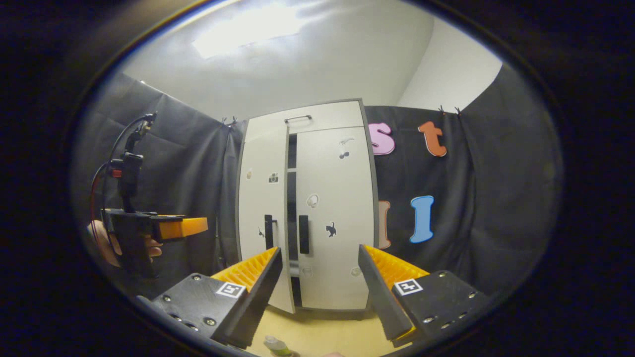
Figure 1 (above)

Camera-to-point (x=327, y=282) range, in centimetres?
43.6

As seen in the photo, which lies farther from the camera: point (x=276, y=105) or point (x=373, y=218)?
point (x=276, y=105)

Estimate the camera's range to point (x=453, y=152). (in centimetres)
74.3

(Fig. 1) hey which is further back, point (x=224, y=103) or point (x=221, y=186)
point (x=224, y=103)

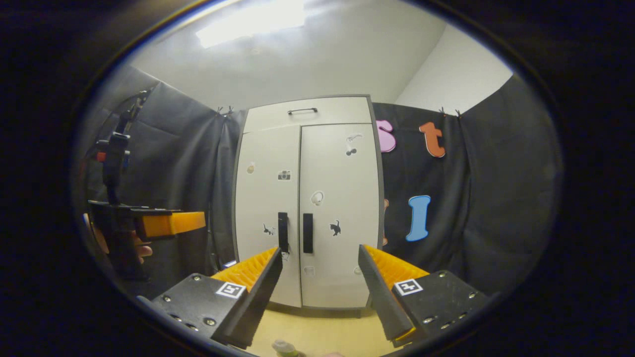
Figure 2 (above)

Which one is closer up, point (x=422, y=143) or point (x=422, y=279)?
point (x=422, y=279)

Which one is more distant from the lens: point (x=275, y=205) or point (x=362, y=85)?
point (x=362, y=85)

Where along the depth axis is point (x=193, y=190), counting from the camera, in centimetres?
67.5

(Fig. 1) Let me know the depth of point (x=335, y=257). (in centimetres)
45.3

